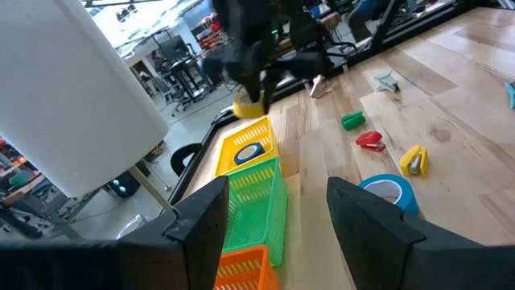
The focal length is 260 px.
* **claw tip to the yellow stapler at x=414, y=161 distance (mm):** 258
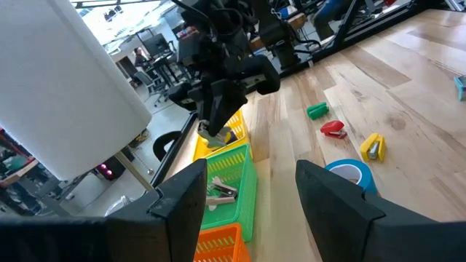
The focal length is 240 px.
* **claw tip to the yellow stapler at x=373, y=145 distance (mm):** 260
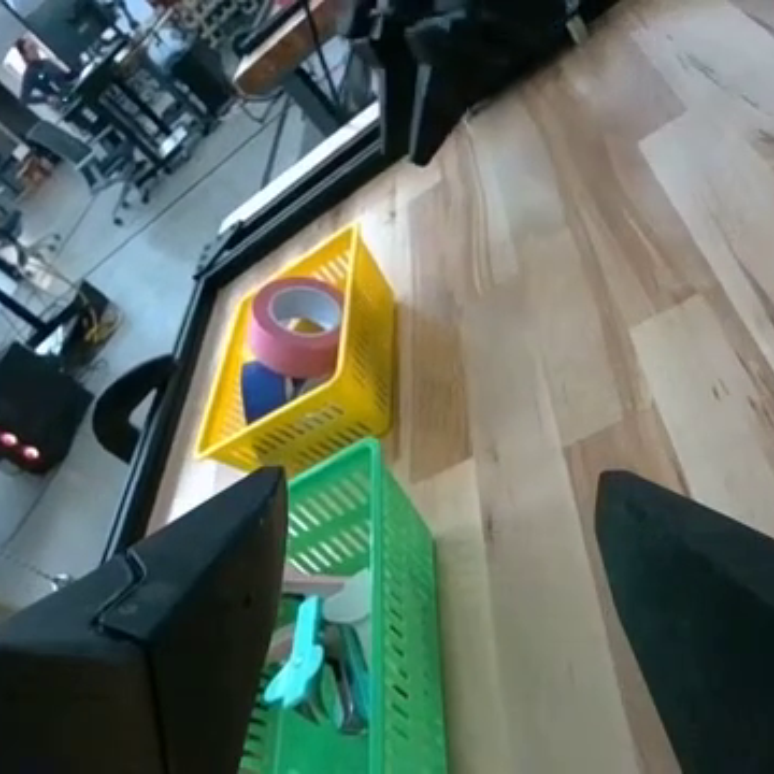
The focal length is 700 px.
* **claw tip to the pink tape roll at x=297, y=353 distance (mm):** 285
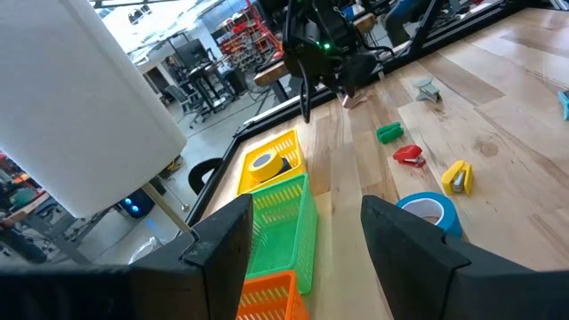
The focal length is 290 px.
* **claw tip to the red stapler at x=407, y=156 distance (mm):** 300
